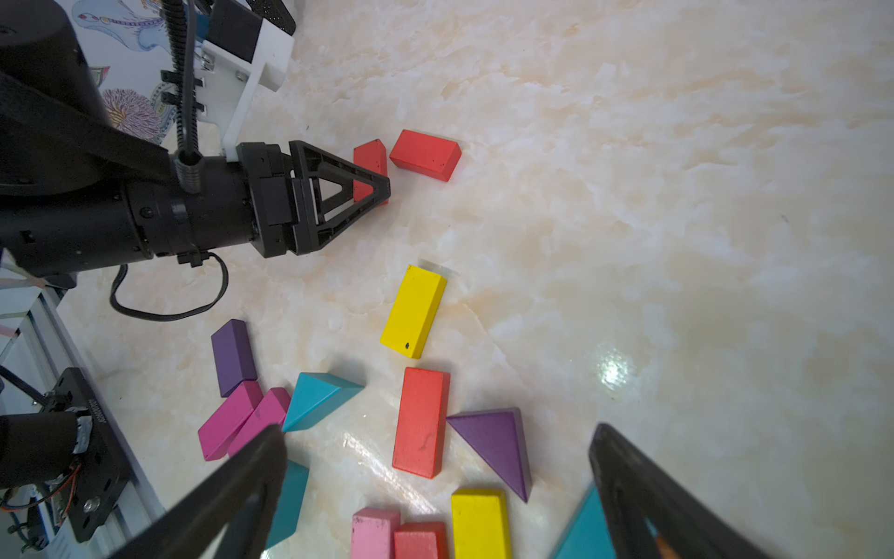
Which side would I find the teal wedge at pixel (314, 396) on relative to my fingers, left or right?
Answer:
Left
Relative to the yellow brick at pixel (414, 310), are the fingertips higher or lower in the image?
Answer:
Lower
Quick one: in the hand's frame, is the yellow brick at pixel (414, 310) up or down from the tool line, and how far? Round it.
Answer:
Down by 4 cm
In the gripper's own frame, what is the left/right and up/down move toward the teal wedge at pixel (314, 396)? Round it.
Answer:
Left by 9 cm, then down by 9 cm
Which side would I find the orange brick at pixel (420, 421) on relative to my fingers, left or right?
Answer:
Left
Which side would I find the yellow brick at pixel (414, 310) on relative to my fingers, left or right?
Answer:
Left
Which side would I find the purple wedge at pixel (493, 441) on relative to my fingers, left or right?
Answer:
Right
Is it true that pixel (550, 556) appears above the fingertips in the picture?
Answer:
No
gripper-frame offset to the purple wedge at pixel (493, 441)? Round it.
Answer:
Right by 3 cm, then down by 7 cm, then forward by 5 cm
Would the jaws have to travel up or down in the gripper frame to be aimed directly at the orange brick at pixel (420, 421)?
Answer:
Down
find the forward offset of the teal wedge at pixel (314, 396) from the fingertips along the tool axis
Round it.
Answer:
10 cm
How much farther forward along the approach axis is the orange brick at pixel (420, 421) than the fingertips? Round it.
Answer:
8 cm
